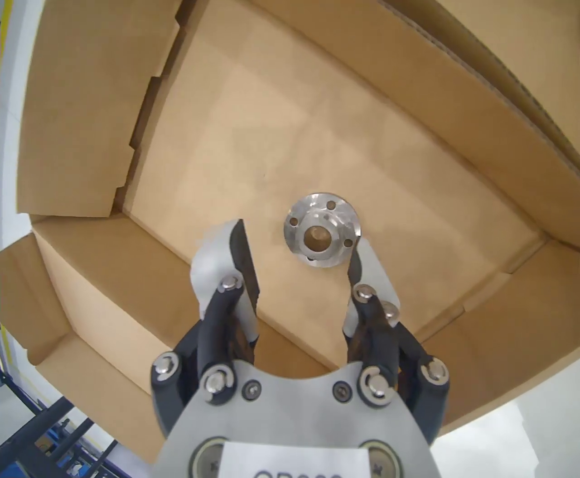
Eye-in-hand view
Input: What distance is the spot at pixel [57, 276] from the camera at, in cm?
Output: 16.4cm
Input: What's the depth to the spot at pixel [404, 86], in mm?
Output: 102mm
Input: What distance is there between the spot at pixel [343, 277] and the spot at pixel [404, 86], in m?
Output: 0.122m
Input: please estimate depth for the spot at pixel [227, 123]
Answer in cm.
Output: 14.3cm
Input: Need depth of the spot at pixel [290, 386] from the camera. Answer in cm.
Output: 6.2cm
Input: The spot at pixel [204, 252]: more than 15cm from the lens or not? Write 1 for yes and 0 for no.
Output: 0
